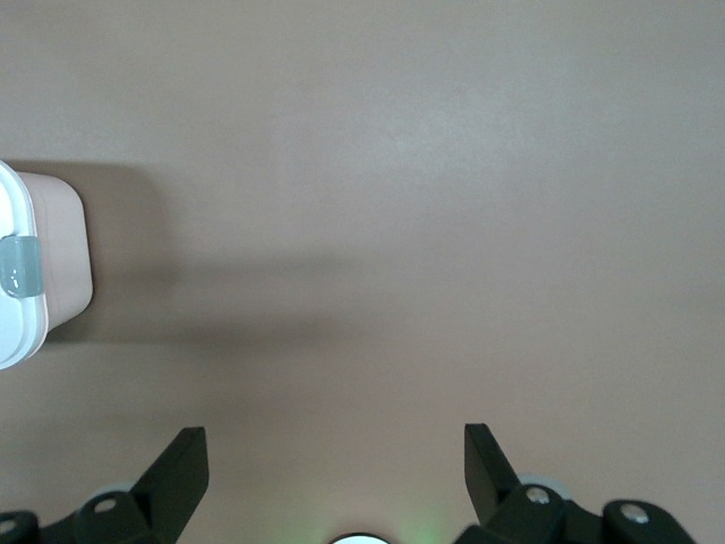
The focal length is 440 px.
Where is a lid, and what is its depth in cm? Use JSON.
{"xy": [24, 311], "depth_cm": 42.5}
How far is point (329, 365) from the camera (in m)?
0.64
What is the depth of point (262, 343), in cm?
63.1
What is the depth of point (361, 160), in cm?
58.0
